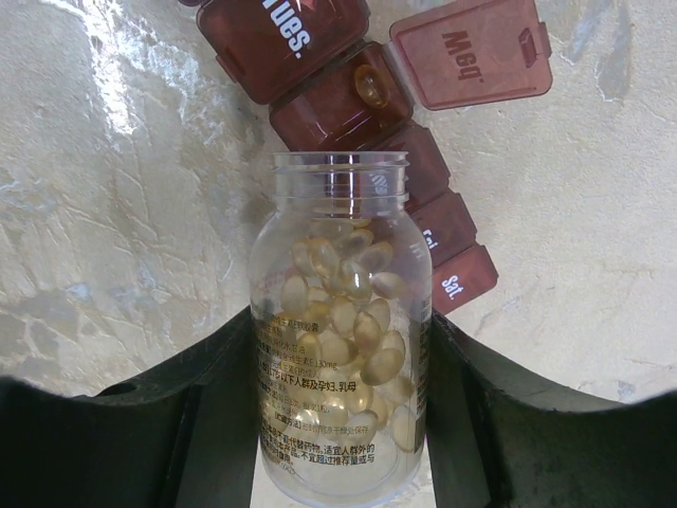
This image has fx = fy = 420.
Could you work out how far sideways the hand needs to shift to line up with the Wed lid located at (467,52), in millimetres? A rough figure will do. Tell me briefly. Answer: Best guess: 31 millimeters to the right.
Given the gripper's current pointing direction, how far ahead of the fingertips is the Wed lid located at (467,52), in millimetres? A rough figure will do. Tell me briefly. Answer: Approx. 24 millimeters.
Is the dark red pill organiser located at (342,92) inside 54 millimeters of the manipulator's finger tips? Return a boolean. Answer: false
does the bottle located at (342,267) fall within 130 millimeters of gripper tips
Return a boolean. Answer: true
